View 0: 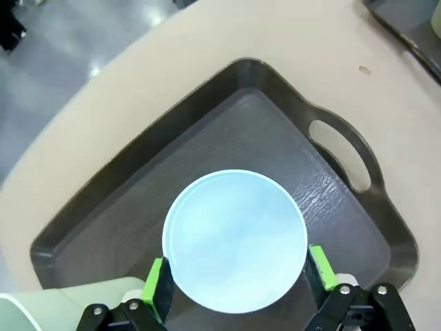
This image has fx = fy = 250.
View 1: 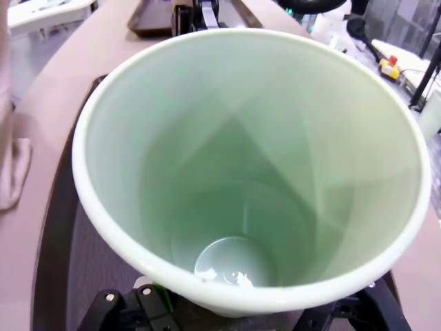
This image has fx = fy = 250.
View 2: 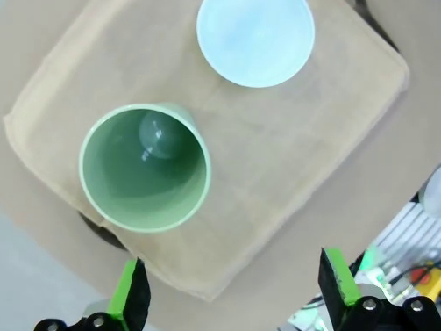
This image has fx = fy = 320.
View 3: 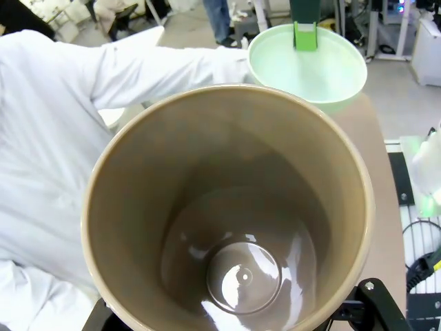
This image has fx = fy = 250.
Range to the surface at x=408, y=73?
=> 1482mm.
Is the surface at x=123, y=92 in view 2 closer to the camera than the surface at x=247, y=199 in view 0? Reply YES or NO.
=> NO.
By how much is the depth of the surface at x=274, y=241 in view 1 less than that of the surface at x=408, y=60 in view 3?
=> 1331mm.
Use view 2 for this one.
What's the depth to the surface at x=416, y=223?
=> 604mm.
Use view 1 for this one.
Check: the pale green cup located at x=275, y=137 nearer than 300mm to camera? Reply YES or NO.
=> YES.
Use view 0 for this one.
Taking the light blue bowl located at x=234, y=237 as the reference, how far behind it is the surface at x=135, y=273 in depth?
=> 51mm.
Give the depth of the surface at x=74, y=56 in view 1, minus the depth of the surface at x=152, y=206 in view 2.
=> 115mm.
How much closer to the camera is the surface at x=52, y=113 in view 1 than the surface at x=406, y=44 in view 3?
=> 1321mm.
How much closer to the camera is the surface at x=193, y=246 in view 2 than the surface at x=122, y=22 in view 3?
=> 2132mm.
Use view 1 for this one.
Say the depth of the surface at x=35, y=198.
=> 195mm.
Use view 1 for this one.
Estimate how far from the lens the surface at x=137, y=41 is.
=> 412mm.
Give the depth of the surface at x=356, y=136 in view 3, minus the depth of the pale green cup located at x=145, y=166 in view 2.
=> 146mm.
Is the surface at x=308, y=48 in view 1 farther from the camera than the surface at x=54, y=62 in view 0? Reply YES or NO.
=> NO.
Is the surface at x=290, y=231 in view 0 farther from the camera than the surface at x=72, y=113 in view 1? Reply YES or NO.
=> NO.
